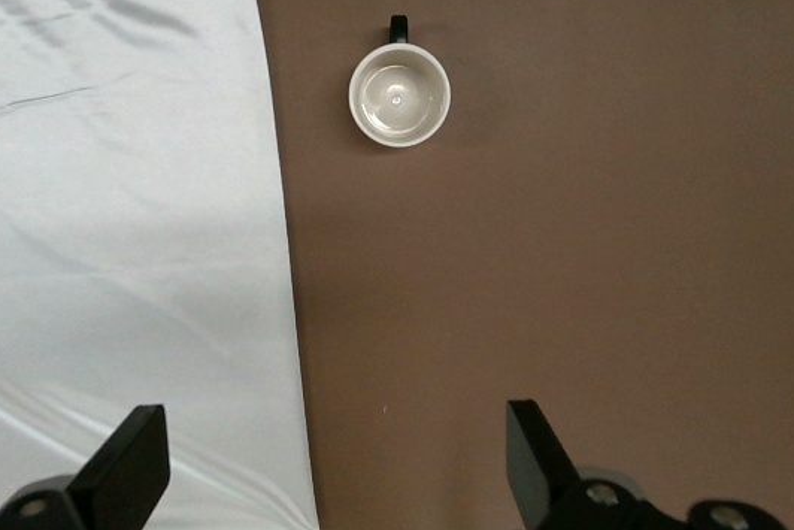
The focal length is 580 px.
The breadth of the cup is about 10 centimetres.
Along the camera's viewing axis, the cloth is 64 centimetres out.
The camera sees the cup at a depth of 61 centimetres.
